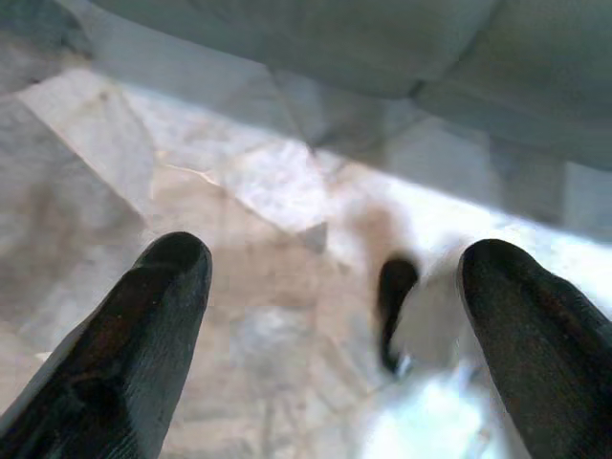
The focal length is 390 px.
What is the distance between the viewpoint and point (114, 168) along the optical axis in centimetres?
68.0

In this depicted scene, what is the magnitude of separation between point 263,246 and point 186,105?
0.911 feet

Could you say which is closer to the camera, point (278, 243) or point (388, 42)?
point (388, 42)

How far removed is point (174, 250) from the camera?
0.289ft

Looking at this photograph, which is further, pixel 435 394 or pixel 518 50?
pixel 435 394

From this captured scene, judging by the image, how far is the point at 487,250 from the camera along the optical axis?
94mm

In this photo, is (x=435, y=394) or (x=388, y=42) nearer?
(x=388, y=42)

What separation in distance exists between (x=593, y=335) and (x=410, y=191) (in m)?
0.598

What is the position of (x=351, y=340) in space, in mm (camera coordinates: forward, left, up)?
(647, -69, -184)

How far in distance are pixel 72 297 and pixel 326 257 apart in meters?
0.461

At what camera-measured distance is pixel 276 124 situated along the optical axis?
0.659 metres

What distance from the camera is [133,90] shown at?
0.680 meters

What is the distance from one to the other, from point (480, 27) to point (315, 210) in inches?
16.71

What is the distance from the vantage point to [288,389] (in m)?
0.654

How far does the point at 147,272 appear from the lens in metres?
0.079

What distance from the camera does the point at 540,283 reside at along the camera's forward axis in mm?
77

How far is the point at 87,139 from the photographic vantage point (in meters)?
0.686

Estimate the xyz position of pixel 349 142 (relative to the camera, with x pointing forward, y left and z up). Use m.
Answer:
(0.651, -0.067, 0.146)

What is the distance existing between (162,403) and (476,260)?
0.253 feet

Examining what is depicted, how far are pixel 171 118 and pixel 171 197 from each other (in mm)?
138

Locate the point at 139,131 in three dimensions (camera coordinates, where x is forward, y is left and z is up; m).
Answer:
(0.676, 0.298, 0.173)
